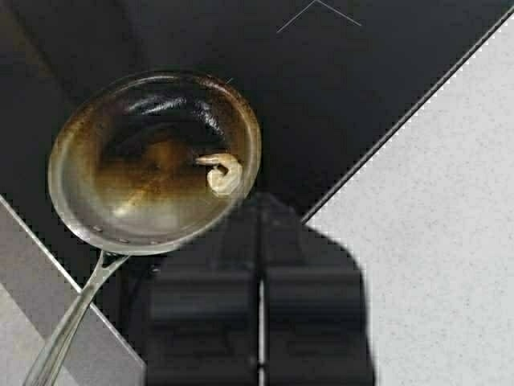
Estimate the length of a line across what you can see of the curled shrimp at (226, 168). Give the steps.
Actual size: about 3.5 cm
Edges: (207, 179), (238, 162)
Apparent size = sqrt((238 - 207)^2 + (179 - 162)^2) = 35 px
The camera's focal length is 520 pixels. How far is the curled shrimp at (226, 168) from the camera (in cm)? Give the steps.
Depth = focal length * actual size / apparent size = 520 * 3.5 / 35 = 52.0 cm
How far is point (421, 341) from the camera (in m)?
0.432
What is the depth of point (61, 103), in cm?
57.0
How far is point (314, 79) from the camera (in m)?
0.560
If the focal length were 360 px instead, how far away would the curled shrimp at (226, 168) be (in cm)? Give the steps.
Depth = focal length * actual size / apparent size = 360 * 3.5 / 35 = 36.0 cm
